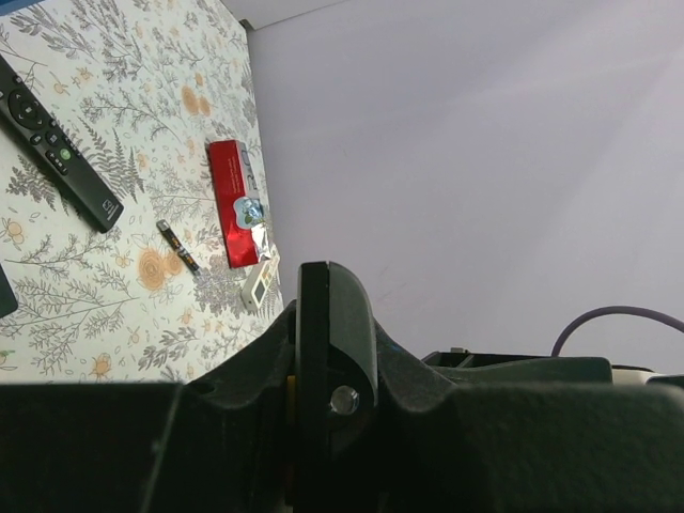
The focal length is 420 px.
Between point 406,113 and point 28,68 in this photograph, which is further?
point 406,113

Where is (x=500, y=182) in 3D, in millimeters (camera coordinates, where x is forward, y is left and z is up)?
(760, -304, 142)

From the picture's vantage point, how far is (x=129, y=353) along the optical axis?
1.304ft

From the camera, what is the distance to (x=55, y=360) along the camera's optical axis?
12.61 inches

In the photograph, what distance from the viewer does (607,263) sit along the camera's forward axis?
2.351 ft

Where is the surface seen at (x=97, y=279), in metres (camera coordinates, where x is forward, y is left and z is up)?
(0.374, 0.212, -0.017)

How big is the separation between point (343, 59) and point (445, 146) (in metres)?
0.27

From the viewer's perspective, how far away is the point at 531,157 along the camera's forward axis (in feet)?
2.45

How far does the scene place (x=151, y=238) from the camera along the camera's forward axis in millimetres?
454

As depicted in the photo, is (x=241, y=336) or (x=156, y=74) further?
(x=241, y=336)

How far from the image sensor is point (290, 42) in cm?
85.5

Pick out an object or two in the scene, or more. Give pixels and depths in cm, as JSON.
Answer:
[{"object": "red remote", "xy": [234, 202], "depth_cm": 60.7}, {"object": "long black remote", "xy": [58, 144], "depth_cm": 33.3}]

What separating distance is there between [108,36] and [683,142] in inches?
33.67

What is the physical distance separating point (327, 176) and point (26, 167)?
22.44 inches

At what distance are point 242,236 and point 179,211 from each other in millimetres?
121

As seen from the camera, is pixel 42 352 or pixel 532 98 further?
pixel 532 98

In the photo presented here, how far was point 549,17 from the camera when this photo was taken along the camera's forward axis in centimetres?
74.1

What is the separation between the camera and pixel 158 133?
0.49 m
